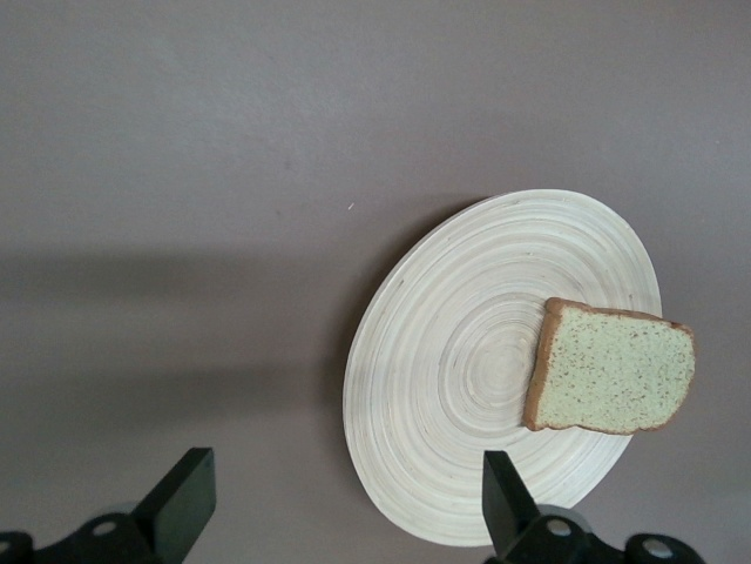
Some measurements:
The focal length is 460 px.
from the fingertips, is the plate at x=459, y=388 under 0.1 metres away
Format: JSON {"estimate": false}
